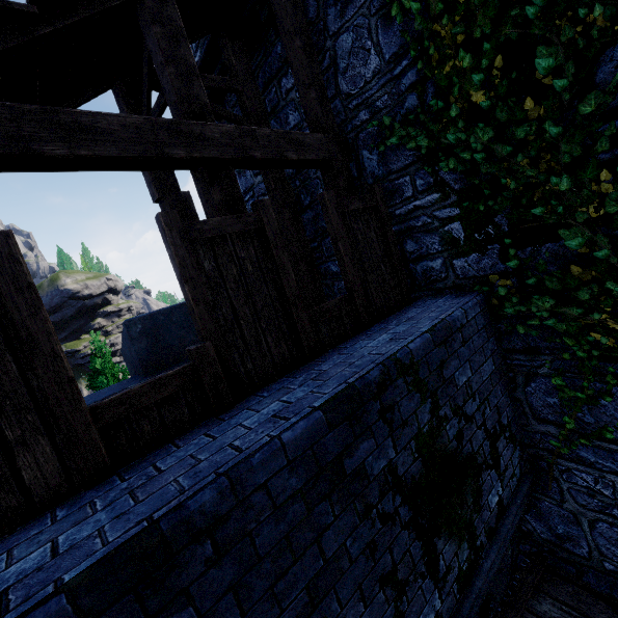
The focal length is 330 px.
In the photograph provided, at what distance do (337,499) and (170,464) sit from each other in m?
1.14

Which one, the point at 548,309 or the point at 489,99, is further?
the point at 548,309

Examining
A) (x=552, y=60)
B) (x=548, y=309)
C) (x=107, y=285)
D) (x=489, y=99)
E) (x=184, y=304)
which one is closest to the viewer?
(x=552, y=60)

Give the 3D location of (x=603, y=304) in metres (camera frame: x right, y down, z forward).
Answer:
(2.84, -0.04, 3.15)

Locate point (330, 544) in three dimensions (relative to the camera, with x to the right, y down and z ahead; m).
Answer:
(0.15, 1.59, 2.23)

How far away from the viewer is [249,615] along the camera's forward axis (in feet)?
6.04

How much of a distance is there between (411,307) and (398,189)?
1698 millimetres

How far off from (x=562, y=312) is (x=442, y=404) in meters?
1.65

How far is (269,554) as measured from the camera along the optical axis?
76.7 inches

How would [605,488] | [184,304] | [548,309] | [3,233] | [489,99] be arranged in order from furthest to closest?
1. [184,304]
2. [605,488]
3. [548,309]
4. [489,99]
5. [3,233]

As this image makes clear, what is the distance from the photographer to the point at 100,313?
250ft

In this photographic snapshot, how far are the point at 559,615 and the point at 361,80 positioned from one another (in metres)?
7.27

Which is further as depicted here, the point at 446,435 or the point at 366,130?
the point at 366,130

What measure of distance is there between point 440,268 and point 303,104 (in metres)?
3.07

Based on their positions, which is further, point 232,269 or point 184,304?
point 184,304

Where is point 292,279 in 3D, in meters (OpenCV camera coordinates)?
(-0.17, -0.30, 3.41)

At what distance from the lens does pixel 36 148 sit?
243 centimetres

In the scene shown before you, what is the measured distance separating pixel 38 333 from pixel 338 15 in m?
5.28

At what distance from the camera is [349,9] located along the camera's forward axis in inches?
173

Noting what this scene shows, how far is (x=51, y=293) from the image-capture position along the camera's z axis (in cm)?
6958

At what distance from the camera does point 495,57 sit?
3227mm

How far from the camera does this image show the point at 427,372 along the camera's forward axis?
3.14m

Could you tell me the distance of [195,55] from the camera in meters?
7.76
